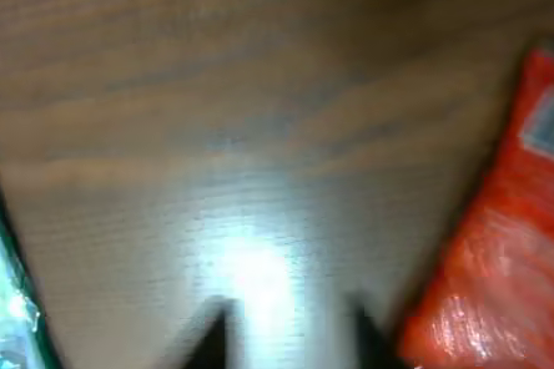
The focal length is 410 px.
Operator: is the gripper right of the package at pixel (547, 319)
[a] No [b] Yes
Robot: a
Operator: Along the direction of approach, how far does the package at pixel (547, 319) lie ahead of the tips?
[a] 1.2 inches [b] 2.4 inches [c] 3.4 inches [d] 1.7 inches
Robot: b
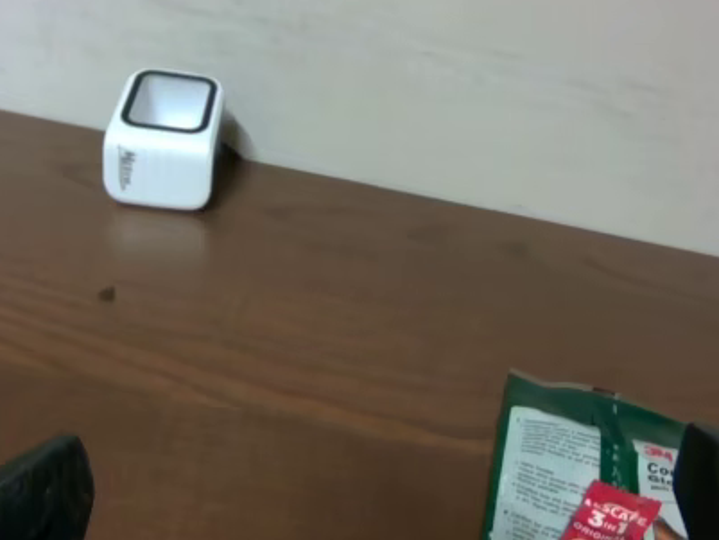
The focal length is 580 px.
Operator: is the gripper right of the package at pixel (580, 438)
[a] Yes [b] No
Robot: b
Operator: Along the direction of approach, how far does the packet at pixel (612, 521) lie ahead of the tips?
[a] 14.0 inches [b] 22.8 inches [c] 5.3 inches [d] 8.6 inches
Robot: c
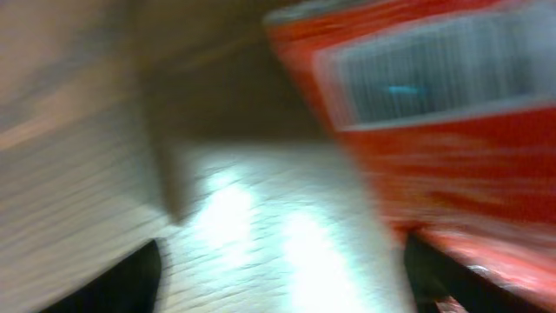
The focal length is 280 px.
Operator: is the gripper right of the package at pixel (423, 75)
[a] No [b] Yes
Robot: a
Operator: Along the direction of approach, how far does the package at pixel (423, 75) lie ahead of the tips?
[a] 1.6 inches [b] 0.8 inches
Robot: b
